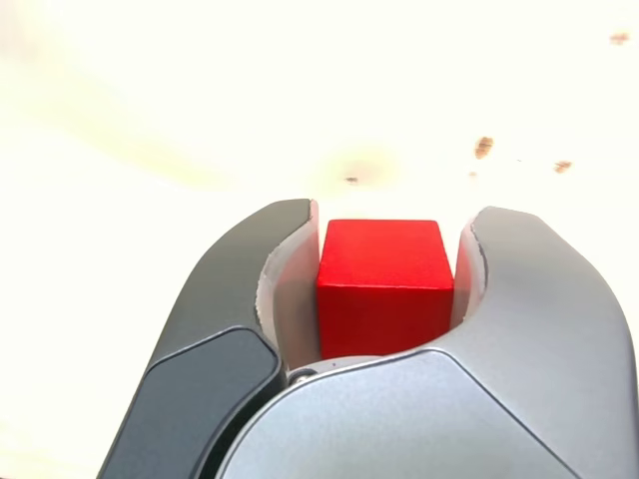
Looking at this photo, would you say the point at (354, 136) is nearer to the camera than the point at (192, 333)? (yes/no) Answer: no
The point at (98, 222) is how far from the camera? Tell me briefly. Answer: About 22.7 cm from the camera.
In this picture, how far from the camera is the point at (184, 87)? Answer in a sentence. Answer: I'd estimate 18.5 cm.
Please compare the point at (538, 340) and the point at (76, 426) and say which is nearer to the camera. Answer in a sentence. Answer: The closer one is the point at (538, 340).
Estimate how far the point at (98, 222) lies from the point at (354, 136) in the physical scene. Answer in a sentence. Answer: They're about 15.6 cm apart.
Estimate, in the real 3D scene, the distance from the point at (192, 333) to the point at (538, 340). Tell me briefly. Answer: Somewhere around 6.0 cm.
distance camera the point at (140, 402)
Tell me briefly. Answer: Maybe 6.3 cm.
